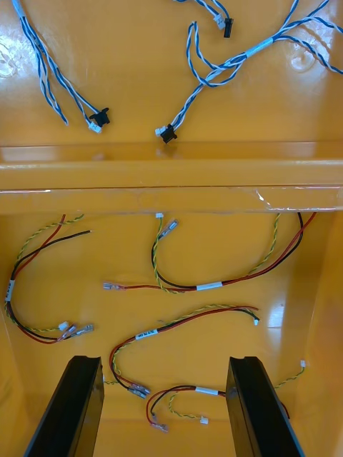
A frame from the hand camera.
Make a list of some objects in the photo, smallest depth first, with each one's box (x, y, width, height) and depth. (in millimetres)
blue white wire harness: [174, 0, 58, 30], 181 mm
blue white wire harness: [155, 0, 188, 144], 204 mm
blue white wire harness: [12, 0, 97, 134], 205 mm
red black wire harness: [104, 212, 213, 81], 241 mm
red black wire harness: [5, 214, 86, 130], 250 mm
red black wire harness: [109, 305, 150, 93], 302 mm
red black wire harness: [146, 385, 144, 47], 310 mm

